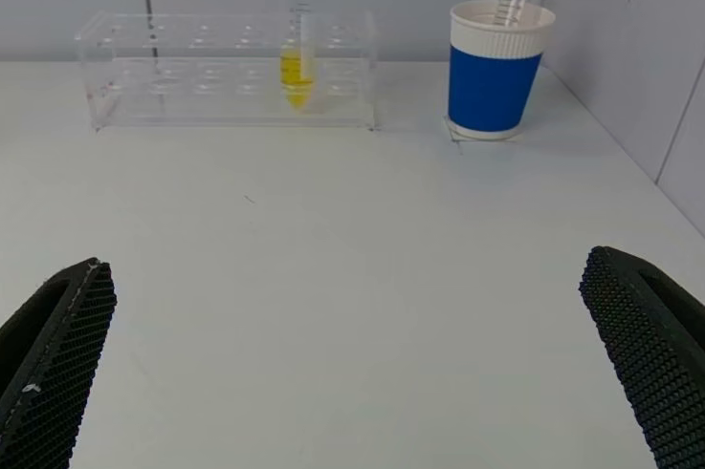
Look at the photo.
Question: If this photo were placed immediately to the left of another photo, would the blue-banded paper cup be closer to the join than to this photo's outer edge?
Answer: yes

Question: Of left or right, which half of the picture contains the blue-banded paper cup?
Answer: right

